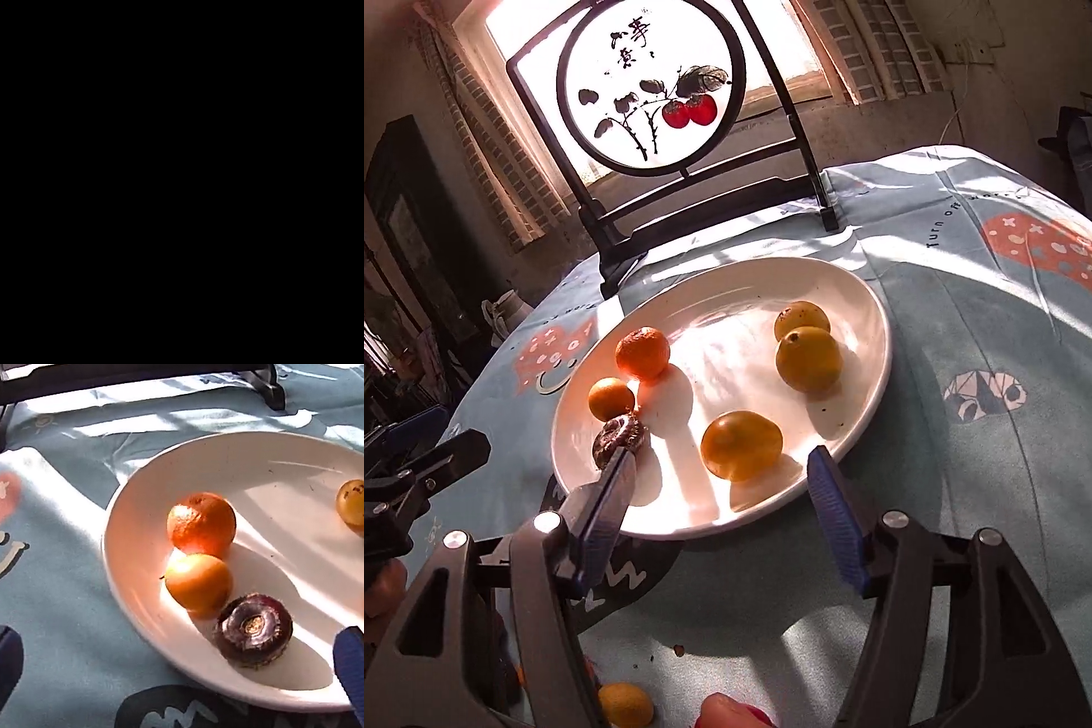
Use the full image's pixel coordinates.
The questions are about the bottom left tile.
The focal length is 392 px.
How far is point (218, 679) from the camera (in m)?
0.171
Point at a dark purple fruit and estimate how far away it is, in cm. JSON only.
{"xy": [253, 633], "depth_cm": 19.8}
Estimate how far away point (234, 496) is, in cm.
32.1
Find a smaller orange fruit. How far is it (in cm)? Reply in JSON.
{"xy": [199, 583], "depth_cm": 21.5}
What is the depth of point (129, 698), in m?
0.196
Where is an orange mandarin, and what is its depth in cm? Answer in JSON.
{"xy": [199, 523], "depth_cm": 24.3}
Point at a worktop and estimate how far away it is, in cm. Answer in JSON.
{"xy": [62, 470], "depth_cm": 35.6}
